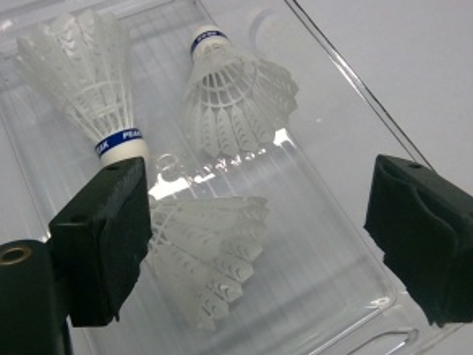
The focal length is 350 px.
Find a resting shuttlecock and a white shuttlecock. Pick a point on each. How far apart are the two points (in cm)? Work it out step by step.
Resting shuttlecock: at (238, 101), depth ≈ 22.2 cm
White shuttlecock: at (73, 54), depth ≈ 16.9 cm
Gap in the image plane ≈ 8.2 cm
Depth gap = 22.2 - 16.9 = 5.3 cm
Straight-line distance = √(gap in the image plane² + depth gap²) = √(8.2² + 5.3²) = 9.8 cm
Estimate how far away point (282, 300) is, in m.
0.184
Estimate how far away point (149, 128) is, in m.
0.215
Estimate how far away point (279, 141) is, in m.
0.219
